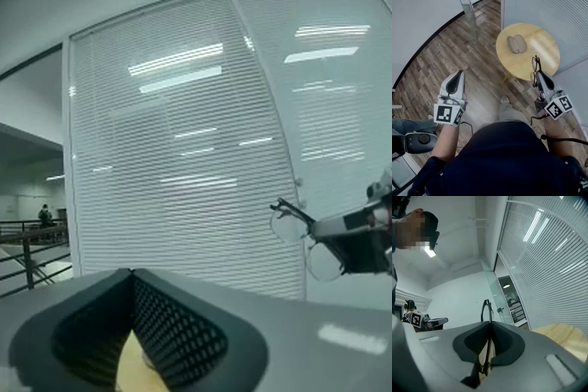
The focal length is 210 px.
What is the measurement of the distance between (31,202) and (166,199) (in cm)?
511.2

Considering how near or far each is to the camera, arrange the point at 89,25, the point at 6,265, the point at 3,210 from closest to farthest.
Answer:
1. the point at 89,25
2. the point at 6,265
3. the point at 3,210

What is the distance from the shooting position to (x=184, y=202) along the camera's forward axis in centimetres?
101.0

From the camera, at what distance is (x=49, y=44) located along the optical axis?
3.197ft

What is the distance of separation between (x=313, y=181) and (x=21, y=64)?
1.98 meters

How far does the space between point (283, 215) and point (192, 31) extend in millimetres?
1134

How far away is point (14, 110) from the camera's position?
154.7cm

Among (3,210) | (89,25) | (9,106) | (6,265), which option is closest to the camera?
(89,25)

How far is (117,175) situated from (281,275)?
90.5cm

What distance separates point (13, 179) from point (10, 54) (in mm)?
4464

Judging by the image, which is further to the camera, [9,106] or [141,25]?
[9,106]

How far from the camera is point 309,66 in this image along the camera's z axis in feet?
3.20

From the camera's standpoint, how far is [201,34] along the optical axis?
98.9cm

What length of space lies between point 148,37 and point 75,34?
52.7cm

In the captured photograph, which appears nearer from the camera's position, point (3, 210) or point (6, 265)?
point (6, 265)

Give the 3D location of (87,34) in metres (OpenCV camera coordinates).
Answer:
(-0.641, -1.048, 0.996)

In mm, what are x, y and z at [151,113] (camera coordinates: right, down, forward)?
(-208, -414, 1005)

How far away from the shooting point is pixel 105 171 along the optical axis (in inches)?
39.72

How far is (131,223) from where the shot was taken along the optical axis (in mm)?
1014

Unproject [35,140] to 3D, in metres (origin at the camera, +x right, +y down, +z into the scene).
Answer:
(-1.864, -0.626, 1.969)

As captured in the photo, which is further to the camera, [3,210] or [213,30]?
[3,210]

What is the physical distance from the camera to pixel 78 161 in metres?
1.01

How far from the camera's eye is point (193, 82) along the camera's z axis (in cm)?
99.8
